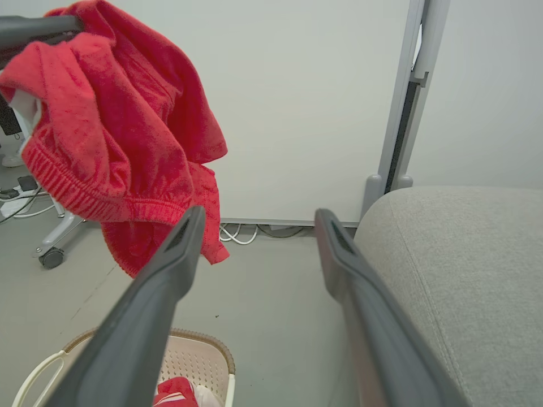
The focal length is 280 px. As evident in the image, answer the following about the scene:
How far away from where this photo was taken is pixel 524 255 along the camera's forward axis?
306 mm

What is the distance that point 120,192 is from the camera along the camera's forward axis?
137 mm

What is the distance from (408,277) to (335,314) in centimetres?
37.6

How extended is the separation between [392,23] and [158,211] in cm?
64.7

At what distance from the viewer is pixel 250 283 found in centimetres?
75.2

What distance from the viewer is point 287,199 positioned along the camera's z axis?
0.82m

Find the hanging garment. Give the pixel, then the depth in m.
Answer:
(128,130), 0.148 m

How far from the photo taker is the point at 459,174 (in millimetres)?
742

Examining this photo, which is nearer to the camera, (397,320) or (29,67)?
(397,320)

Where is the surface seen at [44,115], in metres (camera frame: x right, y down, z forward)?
(-0.101, -0.039, 0.117)

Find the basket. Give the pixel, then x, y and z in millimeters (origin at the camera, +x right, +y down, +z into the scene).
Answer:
[196, 350], at (-127, 249, 463)

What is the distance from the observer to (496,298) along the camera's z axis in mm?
268

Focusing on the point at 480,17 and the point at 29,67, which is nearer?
the point at 29,67

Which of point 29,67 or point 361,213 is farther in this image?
point 361,213

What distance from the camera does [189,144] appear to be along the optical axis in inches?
8.66

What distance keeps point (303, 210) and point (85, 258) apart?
0.69 meters

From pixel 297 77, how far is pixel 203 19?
0.802 ft

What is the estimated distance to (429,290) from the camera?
0.992 ft

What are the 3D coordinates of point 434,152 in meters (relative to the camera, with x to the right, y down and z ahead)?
(0.418, -0.131, 0.716)
